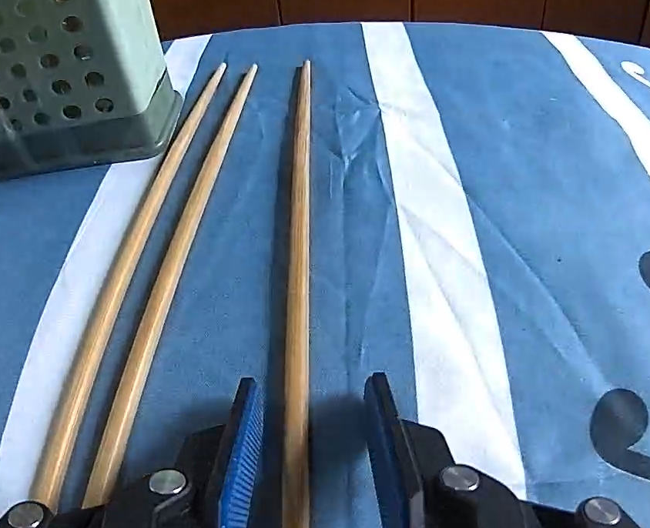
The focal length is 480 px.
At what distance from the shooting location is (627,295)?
0.483ft

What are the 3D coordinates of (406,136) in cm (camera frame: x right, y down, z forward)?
(3.7, -5.8, 20.9)

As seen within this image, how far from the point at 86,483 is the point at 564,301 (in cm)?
16.3

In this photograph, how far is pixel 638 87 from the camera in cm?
24.5

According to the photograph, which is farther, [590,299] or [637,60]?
[637,60]

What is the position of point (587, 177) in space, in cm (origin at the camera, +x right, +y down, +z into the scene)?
(11.8, -3.9, 18.9)

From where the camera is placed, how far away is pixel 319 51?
0.884 feet

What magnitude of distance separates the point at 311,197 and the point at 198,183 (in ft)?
0.154

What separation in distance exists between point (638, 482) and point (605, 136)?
17.4 centimetres

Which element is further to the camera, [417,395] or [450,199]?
[450,199]

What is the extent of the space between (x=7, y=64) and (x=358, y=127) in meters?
0.167

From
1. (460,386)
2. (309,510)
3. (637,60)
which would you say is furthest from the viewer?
(637,60)

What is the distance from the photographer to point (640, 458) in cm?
11.0

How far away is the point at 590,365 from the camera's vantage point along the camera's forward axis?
0.431 feet

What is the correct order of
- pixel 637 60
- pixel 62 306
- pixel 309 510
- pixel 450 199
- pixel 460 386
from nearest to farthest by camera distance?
pixel 309 510 < pixel 460 386 < pixel 62 306 < pixel 450 199 < pixel 637 60

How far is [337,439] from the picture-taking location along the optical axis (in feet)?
0.406

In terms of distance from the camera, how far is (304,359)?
13.7cm

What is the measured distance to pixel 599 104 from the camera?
230 mm

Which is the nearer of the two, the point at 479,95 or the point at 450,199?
the point at 450,199

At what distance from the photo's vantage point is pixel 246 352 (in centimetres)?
14.3

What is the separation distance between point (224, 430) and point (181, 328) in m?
0.062

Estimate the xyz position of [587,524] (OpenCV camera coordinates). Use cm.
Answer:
(4.4, 4.3, 6.2)
